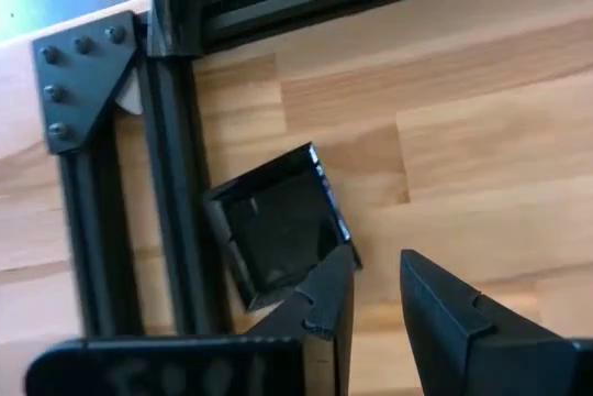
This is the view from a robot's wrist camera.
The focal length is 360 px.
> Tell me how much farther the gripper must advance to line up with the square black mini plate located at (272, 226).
6.5 cm.
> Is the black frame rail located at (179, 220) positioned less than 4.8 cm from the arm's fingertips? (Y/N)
N.
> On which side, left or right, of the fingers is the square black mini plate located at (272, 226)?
Left.
